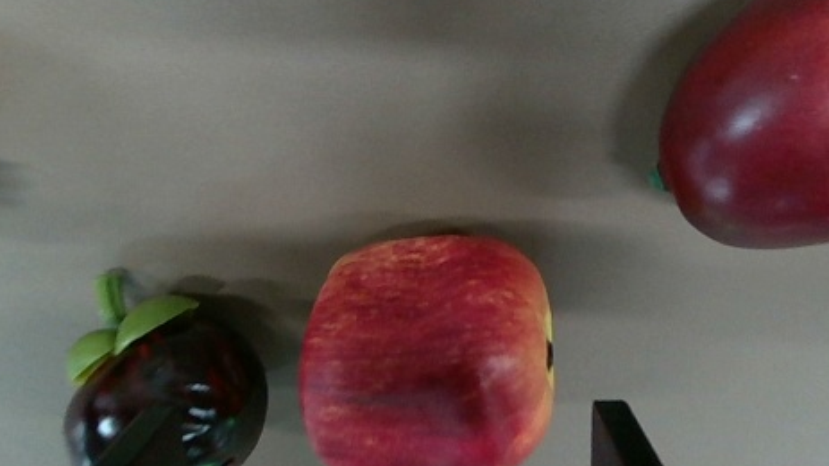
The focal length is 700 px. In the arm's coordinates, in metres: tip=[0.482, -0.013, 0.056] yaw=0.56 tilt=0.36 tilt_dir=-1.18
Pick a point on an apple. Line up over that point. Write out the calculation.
Apple: at (427, 341)
Going straight down, the gripper lands at: (394, 398)
Gap right in the image ≈ 0.007 m
Gap up in the image ≈ 0.012 m
Image right, in the arm's axes = (cos(yaw), sin(yaw)) = (cos(0.56), sin(0.56)) = (0.847, 0.531)
Image up, in the arm's axes = (-sin(yaw), cos(yaw)) = (-0.531, 0.847)
Move = gap right * image right + gap up * image up = 0.007 * (0.847, 0.531) + 0.012 * (-0.531, 0.847) = (0.000, 0.014) m
Goal = tip + move = (0.482, -0.013) + (0.000, 0.014) = (0.482, 0.001) m
Length of the move = sqrt(0.000^2 + 0.014^2) = 0.014 m
Lined up before moving (within 0.02 m)? 0.014 < 0.02, so yes
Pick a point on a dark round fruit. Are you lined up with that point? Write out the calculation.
Dark round fruit: at (188, 364)
Going straight down, the gripper lands at: (394, 398)
Gap right in the image ≈ -0.064 m
Gap up in the image ≈ -0.013 m, ignoring height (the point only appears above the landing spot because of the viewpoint)
Image right, in the arm's axes = (cos(yaw), sin(yaw)) = (cos(0.56), sin(0.56)) = (0.847, 0.531)
Image up, in the arm's axes = (-sin(yaw), cos(yaw)) = (-0.531, 0.847)
Move = gap right * image right + gap up * image up = -0.064 * (0.847, 0.531) + (-0.013) * (-0.531, 0.847) = (-0.047, -0.045) m
Goal = tip + move = (0.482, -0.013) + (-0.047, -0.045) = (0.435, -0.058) m
Length of the move = sqrt((-0.047)^2 + (-0.045)^2) = 0.065 m
Lined up (within 0.02 m)? 0.065 >= 0.02, so no
